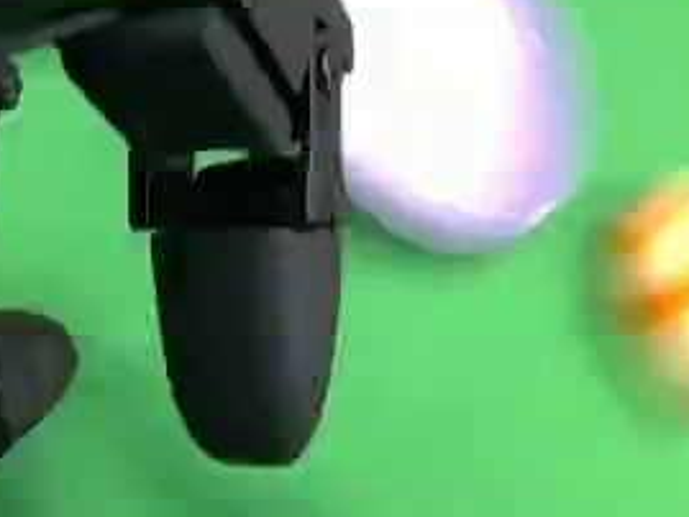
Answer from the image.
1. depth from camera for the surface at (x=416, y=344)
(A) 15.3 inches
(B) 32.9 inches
(A) 15.3 inches
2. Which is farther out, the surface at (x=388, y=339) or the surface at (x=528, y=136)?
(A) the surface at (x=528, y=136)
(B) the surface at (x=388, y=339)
(A) the surface at (x=528, y=136)
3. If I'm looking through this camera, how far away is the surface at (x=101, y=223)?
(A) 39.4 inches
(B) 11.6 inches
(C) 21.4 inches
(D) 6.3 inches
(B) 11.6 inches
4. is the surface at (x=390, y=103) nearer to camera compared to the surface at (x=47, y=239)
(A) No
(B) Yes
(A) No
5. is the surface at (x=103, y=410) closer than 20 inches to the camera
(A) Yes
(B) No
(A) Yes
